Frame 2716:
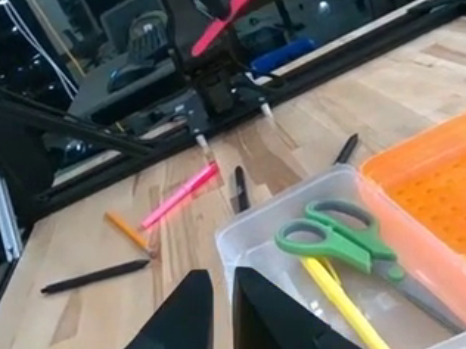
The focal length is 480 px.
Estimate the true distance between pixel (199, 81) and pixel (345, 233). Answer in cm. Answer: 42.1 cm
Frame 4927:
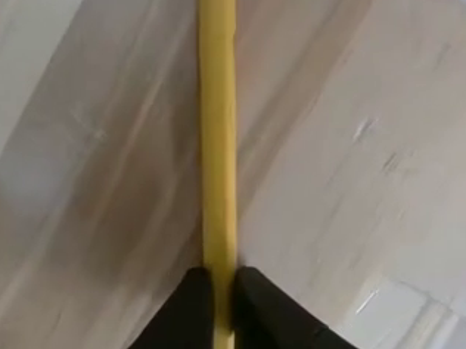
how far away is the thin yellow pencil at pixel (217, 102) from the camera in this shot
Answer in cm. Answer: 10.0 cm
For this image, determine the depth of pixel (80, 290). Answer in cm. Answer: 10.2 cm
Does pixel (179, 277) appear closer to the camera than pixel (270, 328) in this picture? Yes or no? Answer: no
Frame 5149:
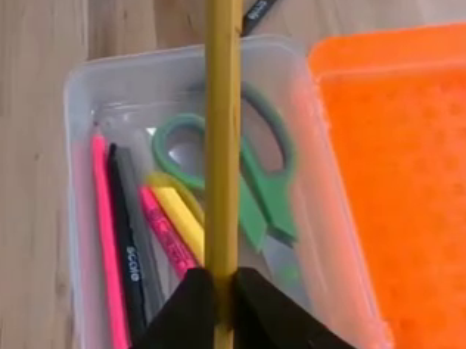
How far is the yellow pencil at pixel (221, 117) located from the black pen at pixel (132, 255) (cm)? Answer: 15.9 cm
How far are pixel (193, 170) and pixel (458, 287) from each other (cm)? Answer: 15.2 cm
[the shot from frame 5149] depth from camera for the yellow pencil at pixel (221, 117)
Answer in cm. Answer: 9.7 cm
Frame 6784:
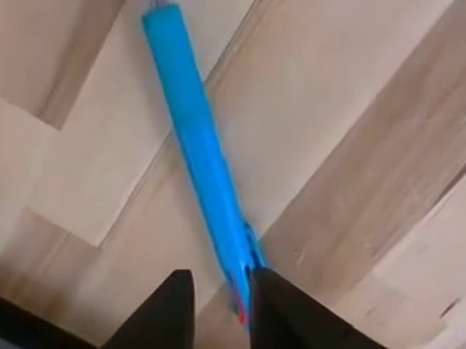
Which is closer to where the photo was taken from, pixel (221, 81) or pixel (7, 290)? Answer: pixel (221, 81)
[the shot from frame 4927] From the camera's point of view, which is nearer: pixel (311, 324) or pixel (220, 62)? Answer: pixel (311, 324)
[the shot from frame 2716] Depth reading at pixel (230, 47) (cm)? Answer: 74.7 cm
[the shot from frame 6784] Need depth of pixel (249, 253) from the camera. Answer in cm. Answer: 18.4 cm
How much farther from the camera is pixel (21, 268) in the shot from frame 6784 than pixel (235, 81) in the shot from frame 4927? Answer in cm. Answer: 9.4 cm
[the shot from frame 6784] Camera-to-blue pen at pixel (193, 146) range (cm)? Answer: 16.5 cm
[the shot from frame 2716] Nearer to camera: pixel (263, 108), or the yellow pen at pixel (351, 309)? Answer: the yellow pen at pixel (351, 309)
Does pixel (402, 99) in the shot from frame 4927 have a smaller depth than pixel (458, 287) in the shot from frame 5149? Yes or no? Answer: yes
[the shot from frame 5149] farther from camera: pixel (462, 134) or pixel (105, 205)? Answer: pixel (462, 134)
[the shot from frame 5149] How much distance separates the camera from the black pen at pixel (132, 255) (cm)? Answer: 23.9 cm
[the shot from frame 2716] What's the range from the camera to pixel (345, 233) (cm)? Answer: 38.4 cm
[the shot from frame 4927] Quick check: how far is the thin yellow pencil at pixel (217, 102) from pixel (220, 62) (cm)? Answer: 0.8 cm
